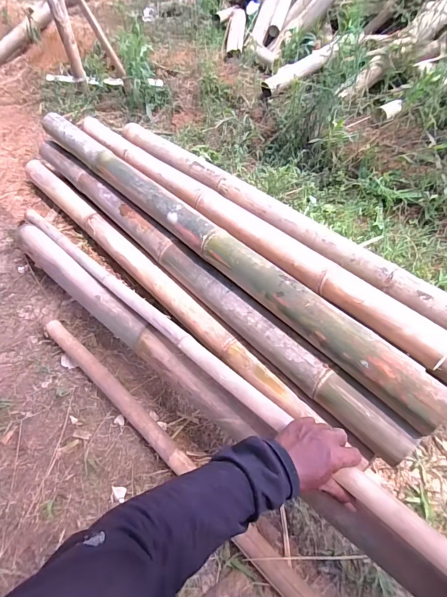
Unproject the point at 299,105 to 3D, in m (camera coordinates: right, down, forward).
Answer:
(0.291, -0.738, 1.356)

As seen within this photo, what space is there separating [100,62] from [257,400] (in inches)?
92.22

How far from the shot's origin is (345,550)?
1.988 feet

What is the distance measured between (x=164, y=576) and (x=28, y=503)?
512mm

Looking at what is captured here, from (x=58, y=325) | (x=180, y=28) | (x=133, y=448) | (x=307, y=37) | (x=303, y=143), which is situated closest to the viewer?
(x=133, y=448)

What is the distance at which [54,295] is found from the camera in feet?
3.386

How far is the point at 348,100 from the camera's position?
1424mm

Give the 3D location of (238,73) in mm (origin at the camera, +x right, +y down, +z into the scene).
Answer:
(72, -1076, 1694)

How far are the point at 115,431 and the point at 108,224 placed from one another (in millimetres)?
638

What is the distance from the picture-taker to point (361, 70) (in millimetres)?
1444

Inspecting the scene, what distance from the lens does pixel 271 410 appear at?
57.4cm

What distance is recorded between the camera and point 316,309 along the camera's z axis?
68.2cm

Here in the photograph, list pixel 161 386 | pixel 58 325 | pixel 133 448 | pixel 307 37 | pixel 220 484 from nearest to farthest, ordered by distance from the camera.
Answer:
pixel 220 484 < pixel 133 448 < pixel 161 386 < pixel 58 325 < pixel 307 37

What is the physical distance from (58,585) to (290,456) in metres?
0.317

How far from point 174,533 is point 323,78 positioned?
1677 millimetres

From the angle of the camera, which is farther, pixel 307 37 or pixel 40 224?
pixel 307 37

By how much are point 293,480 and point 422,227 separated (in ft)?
3.245

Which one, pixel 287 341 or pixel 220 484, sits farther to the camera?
pixel 287 341

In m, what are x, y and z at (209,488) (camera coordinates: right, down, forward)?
(-0.014, 0.195, 0.365)

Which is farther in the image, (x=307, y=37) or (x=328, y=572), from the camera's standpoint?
(x=307, y=37)

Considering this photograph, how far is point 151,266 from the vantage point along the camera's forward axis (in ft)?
3.174

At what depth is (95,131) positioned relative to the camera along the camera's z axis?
4.736 ft

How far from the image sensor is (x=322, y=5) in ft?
5.597
